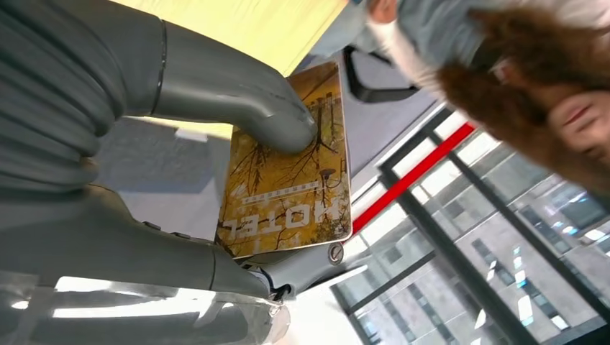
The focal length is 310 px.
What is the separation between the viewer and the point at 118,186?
1673mm
